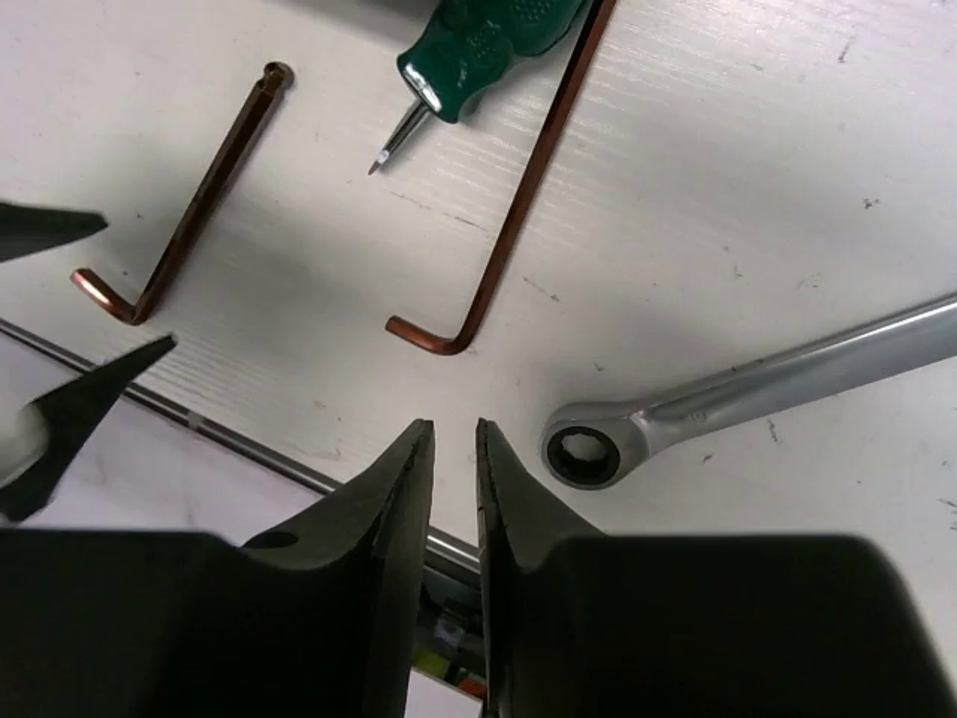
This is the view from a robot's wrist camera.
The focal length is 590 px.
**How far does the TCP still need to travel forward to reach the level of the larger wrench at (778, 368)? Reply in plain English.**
4.2 centimetres or so.

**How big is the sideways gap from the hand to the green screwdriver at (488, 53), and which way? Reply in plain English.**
Estimate: 0.8 centimetres right.

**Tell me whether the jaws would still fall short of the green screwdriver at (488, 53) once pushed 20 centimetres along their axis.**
No

